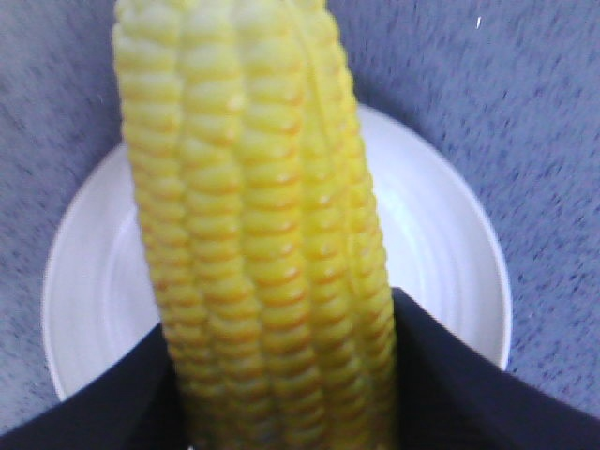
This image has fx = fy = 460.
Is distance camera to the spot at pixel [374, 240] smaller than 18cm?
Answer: Yes.
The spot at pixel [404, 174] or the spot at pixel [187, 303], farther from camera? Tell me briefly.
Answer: Looks like the spot at pixel [404, 174].
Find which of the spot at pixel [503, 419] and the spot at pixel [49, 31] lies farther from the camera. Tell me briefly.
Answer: The spot at pixel [49, 31].
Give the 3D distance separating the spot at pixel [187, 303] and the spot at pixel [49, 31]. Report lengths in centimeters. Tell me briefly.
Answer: approx 19.6cm
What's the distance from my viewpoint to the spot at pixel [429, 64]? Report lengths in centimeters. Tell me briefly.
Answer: The depth is 21.6cm.
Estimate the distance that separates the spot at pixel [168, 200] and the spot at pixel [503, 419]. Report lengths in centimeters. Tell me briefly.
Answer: I'd say 5.9cm.
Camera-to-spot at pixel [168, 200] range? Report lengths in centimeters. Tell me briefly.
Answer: Looks like 7.7cm.
